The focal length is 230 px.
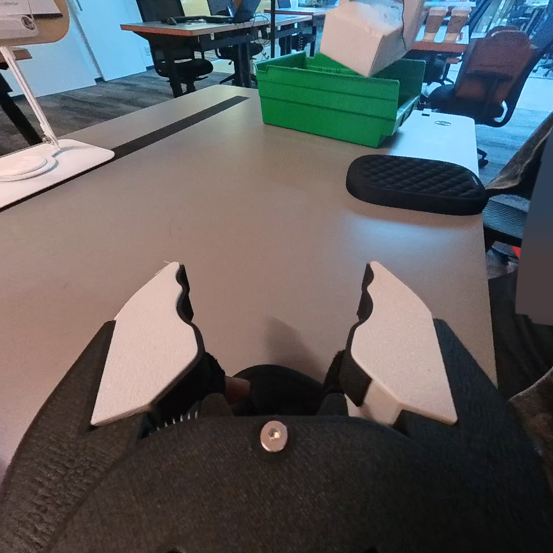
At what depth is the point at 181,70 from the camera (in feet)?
7.844

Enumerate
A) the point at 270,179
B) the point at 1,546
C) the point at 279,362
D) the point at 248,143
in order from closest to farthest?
1. the point at 1,546
2. the point at 279,362
3. the point at 270,179
4. the point at 248,143

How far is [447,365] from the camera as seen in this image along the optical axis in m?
0.068

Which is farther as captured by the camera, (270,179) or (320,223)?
(270,179)

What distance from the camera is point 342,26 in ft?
1.191

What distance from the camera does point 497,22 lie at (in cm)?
356.4

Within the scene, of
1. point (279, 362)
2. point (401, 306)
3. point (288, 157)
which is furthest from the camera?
point (288, 157)

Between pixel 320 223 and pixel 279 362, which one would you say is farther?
pixel 320 223

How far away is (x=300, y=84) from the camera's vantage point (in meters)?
0.429

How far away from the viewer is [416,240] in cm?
27.2

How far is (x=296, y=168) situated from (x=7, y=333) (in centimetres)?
39.6

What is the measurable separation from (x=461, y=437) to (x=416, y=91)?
0.668 m

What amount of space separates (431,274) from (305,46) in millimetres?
5360

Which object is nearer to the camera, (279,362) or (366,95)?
(279,362)

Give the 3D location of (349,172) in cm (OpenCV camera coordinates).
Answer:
(10.9, -15.6, 34.9)

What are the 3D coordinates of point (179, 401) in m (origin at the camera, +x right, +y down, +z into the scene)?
(-0.027, 0.035, 0.066)

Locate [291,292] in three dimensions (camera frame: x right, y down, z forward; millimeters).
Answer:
(15, 15, 224)

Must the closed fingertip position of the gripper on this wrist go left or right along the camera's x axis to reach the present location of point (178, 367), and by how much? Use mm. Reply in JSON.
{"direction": "left", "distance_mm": 28}

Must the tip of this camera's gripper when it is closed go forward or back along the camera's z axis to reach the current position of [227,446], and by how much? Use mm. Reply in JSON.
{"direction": "back", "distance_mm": 96}

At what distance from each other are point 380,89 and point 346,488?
0.495 metres

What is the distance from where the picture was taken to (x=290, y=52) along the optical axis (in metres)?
3.475

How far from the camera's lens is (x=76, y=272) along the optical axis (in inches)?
9.40

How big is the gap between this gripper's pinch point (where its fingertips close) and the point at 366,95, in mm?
407

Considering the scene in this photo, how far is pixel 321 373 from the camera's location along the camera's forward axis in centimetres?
17.4

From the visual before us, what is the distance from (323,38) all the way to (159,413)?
558mm

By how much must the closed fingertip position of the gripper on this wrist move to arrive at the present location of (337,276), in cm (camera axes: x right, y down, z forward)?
(6.3, 1.0, 9.2)

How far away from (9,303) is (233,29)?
3033 mm
